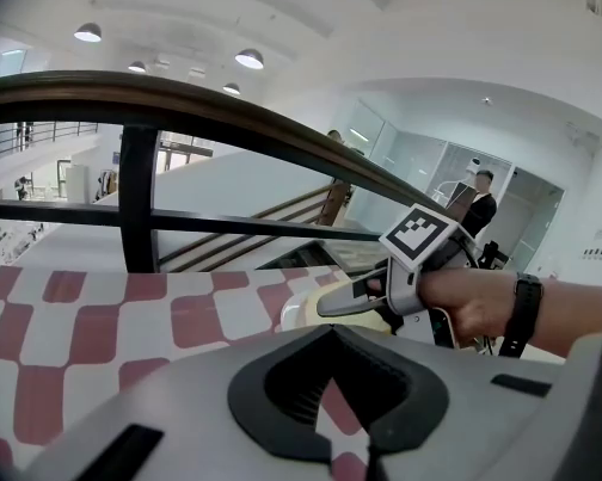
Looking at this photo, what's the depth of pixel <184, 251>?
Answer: Maybe 188 centimetres.
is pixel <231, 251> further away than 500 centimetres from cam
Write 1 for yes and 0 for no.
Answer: 0
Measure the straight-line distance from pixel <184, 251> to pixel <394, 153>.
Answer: It's about 428 centimetres.
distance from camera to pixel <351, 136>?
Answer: I'd estimate 324 centimetres.
